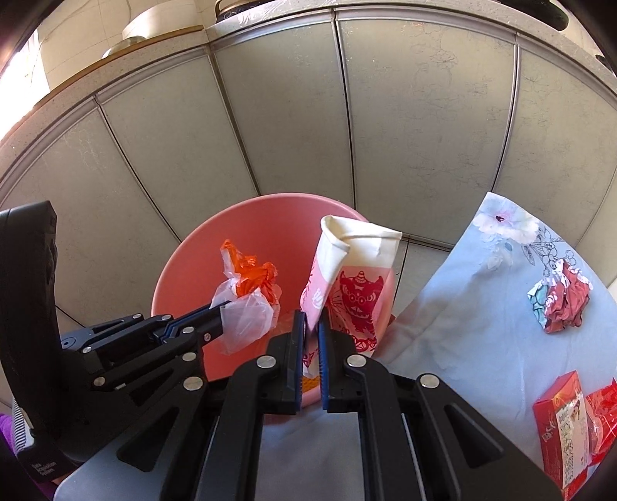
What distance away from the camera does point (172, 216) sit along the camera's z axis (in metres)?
0.56

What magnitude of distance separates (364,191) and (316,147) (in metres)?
0.20

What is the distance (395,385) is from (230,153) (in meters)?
0.79

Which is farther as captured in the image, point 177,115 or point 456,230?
point 456,230

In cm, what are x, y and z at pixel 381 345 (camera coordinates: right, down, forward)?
(4.9, 6.2, 14.8)

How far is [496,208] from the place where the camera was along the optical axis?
0.668ft

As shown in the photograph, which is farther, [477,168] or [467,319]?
[477,168]

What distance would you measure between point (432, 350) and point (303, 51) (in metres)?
0.62

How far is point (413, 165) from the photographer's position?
541mm

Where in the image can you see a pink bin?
(269, 215)

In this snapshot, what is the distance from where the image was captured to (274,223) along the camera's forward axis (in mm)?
282

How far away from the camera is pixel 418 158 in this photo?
52.1 centimetres

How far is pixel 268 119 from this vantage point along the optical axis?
1.996ft

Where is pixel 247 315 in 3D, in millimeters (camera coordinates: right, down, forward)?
(-40, 38, 144)

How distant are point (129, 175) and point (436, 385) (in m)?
0.62

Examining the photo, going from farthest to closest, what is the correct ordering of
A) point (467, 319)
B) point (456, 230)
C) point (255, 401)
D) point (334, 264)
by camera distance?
point (456, 230) > point (467, 319) > point (334, 264) > point (255, 401)

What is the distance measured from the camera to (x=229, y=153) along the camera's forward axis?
2.273 feet

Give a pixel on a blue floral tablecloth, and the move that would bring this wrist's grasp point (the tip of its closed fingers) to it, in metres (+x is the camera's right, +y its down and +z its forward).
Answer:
(462,300), offset (0.115, -0.002, 0.022)

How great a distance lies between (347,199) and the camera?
2.417 feet
